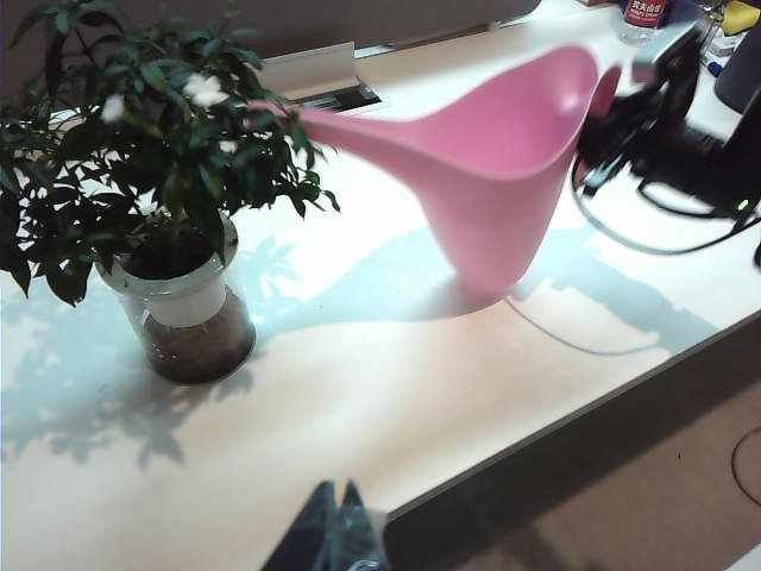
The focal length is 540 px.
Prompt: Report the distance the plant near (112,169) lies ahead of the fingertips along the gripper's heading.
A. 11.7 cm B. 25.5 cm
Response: B. 25.5 cm

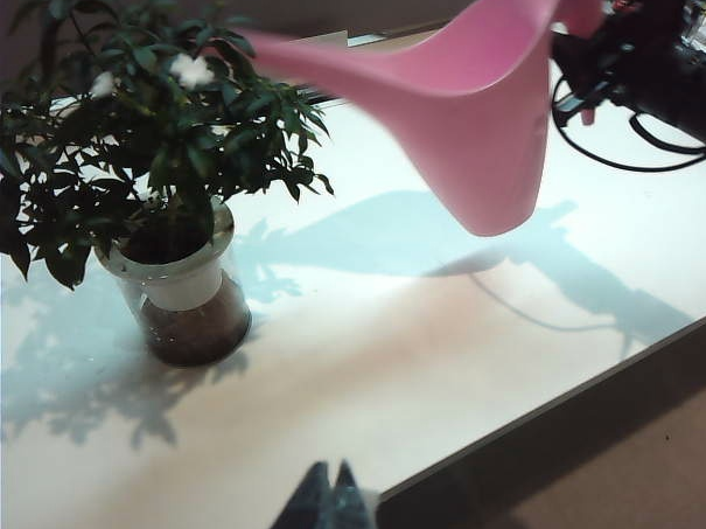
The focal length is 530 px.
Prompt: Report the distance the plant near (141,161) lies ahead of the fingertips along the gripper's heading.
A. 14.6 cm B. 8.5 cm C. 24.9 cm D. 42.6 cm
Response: C. 24.9 cm

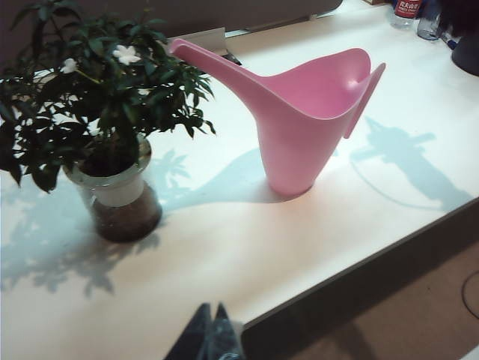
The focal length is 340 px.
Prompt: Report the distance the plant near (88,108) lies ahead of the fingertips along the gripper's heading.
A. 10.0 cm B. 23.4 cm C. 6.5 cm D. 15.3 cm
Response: B. 23.4 cm

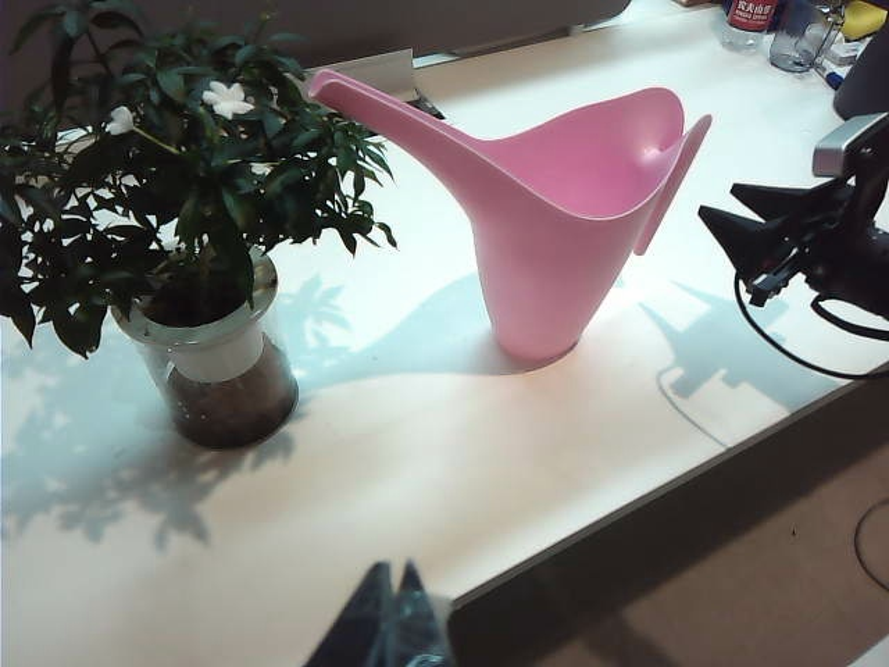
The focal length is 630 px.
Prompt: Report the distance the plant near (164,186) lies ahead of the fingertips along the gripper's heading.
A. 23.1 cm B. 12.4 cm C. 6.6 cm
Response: A. 23.1 cm

